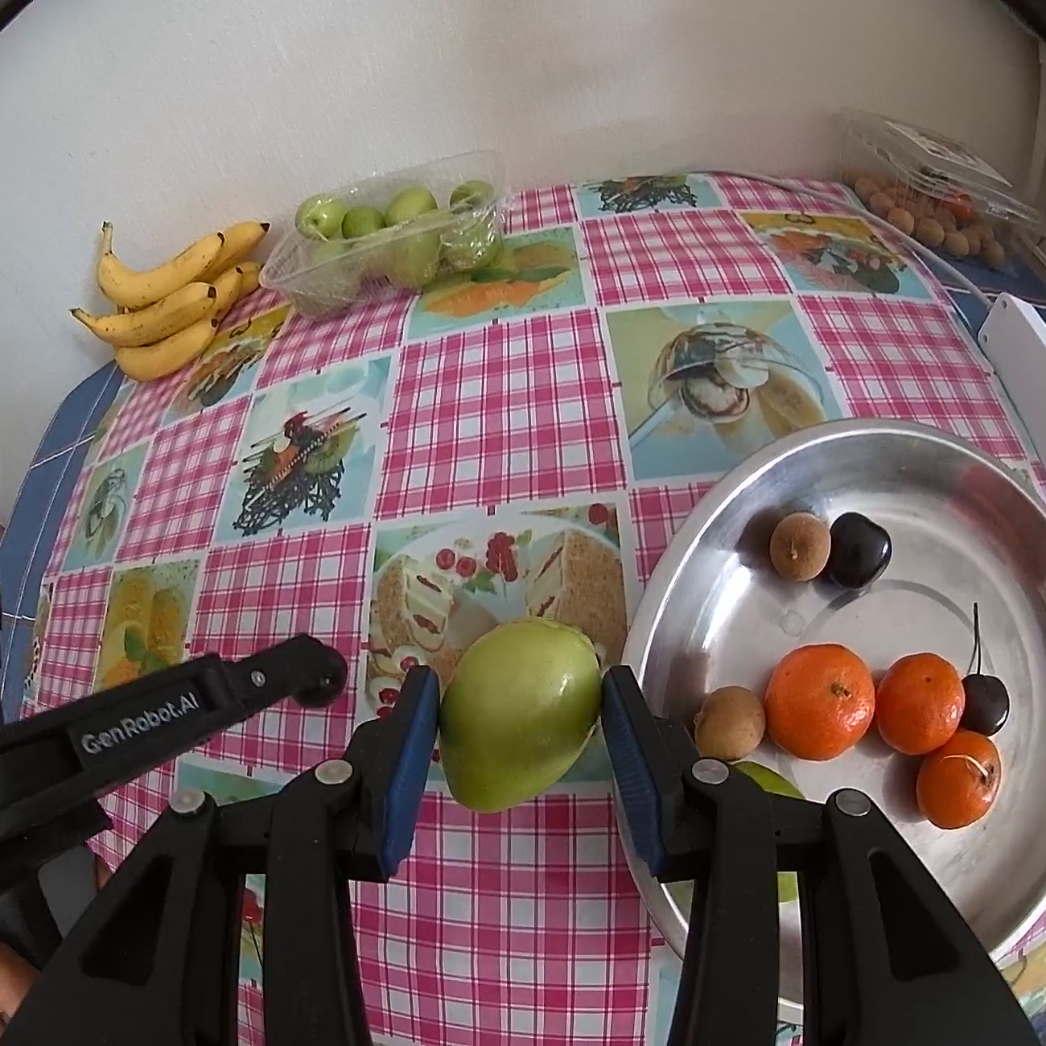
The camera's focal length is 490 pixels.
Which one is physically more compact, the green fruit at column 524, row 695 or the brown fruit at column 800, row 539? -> The brown fruit
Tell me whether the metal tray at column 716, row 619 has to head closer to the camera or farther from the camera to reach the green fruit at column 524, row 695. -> Closer
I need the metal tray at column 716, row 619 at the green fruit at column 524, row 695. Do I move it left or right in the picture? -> Left
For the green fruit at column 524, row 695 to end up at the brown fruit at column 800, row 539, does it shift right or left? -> Right
